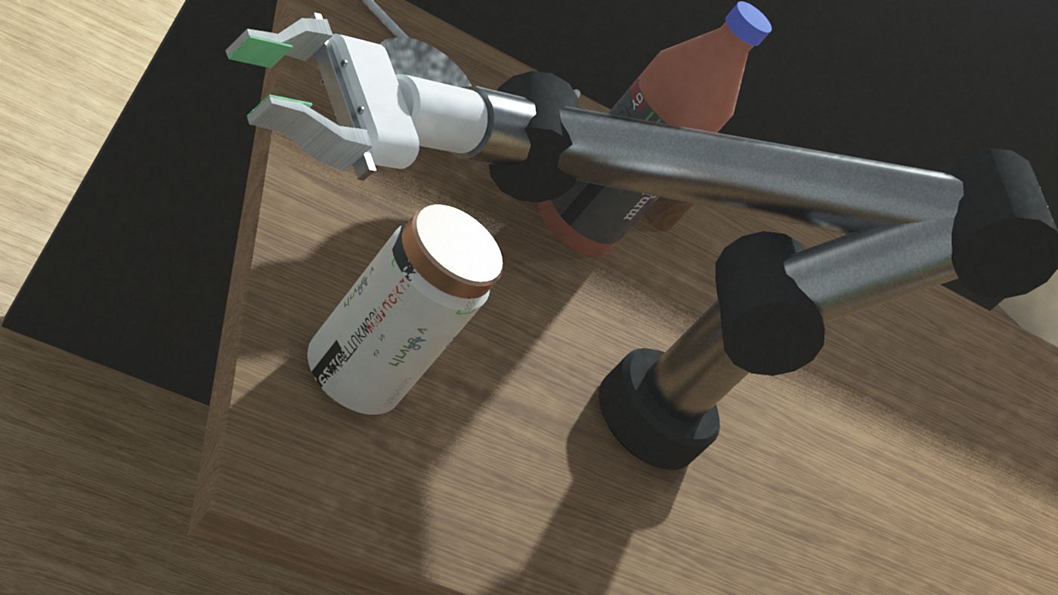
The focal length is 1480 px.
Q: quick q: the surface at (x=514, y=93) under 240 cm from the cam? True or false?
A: True
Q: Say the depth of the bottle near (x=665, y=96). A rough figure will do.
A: I'd estimate 103 cm.
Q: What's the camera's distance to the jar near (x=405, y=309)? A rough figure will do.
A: Close to 81 cm.
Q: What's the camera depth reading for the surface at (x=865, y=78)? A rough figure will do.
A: Somewhere near 163 cm.
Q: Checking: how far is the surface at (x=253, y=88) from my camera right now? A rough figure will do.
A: Around 161 cm.
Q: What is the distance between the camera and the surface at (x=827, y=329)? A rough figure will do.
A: Depth: 126 cm.
